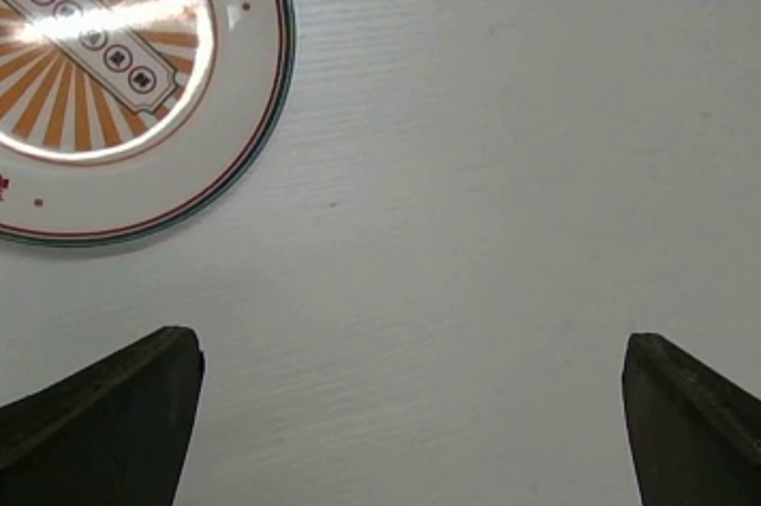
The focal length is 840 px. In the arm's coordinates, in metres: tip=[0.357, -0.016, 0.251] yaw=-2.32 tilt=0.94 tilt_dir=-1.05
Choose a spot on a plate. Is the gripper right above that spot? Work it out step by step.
Plate: at (48, 1)
Going straight down, the gripper lands at: (231, 290)
Gap right in the image ≈ -0.075 m
Gap up in the image ≈ 0.119 m
Image right, in the arm's axes = (cos(yaw), sin(yaw)) = (cos(-2.32), sin(-2.32)) = (-0.681, -0.732)
Image up, in the arm's axes = (-sin(yaw), cos(yaw)) = (0.732, -0.681)
Move = gap right × image right + gap up × image up = -0.075 × (-0.681, -0.732) + 0.119 × (0.732, -0.681) = (0.138, -0.026) m
Goal = tip + move = (0.357, -0.016) + (0.138, -0.026) = (0.495, -0.042) m
Length of the move = √(0.138² + (-0.026)²) = 0.140 m
Lined up (within 0.02 m)? 0.140 ≥ 0.02, so no
